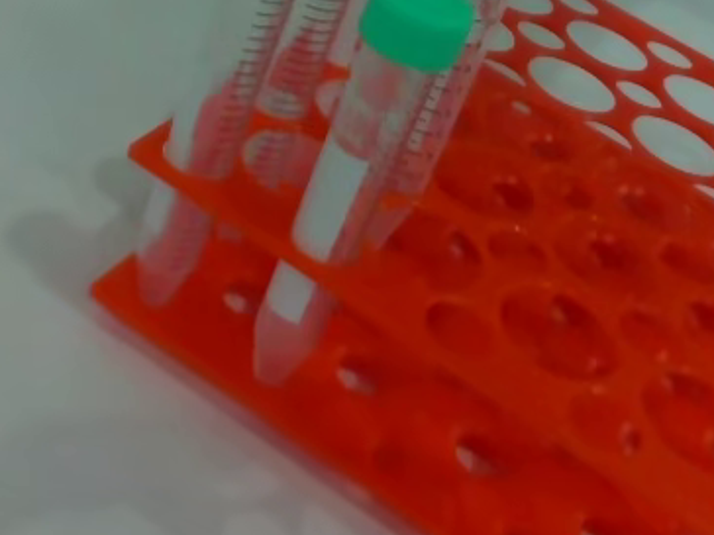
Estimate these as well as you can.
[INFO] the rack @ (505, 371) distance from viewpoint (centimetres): 24.9
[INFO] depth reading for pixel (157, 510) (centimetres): 26.3
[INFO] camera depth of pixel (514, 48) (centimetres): 39.3
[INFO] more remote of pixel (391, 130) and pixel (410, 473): pixel (410, 473)
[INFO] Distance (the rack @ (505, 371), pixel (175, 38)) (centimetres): 19.8
